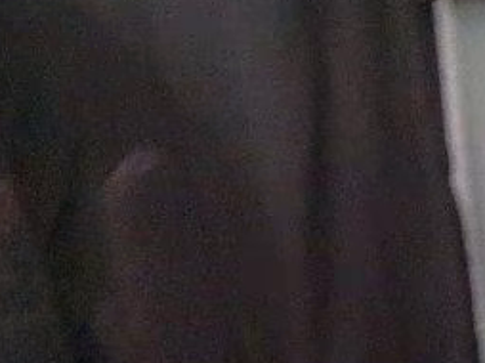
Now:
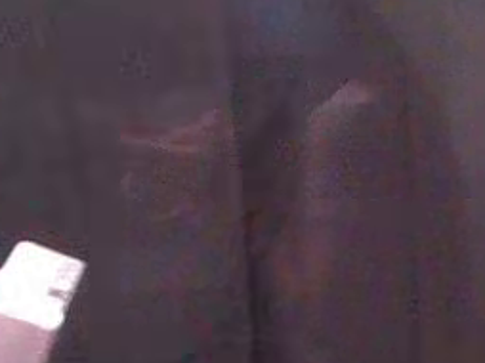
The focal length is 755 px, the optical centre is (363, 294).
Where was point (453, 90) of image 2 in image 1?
[230, 147]
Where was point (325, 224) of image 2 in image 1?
[137, 285]
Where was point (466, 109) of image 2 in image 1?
[246, 162]
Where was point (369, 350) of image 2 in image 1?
out of view
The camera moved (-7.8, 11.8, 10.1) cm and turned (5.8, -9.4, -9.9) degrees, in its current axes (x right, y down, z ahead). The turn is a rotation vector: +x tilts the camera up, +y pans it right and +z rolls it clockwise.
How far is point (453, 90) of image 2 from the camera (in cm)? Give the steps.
Match in image 1: (230, 147)
Lens distortion: small
With the camera's turn undone = (230, 147) rotated by (-5.8, 9.4, 9.9) degrees = (376, 217)
Parallax in y = 217 - 90 = 127 px
Pixels from centre = 217 - 294 = -77 px
Depth = (focal length * move down - pixels from centre * move ahead) / parallax = (755 * 11.8 - (-77) * 10.1) / 127 = (8909 - (-777.7)) / 127 = 9686.7 / 127 = 76.3 cm
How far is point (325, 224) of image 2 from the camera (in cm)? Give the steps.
Match in image 1: (137, 285)
Lens distortion: small
With the camera's turn undone = (137, 285) rotated by (-5.8, 9.4, 9.9) degrees = (264, 333)
Parallax in y = 333 - 224 = 109 px
Pixels from centre = 333 - 294 = 39 px
Depth = (focal length * move down - pixels from centre * move ahead) / parallax = (755 * 11.8 - 39 * 10.1) / 109 = (8909 - 393.9) / 109 = 8515.1 / 109 = 78.1 cm
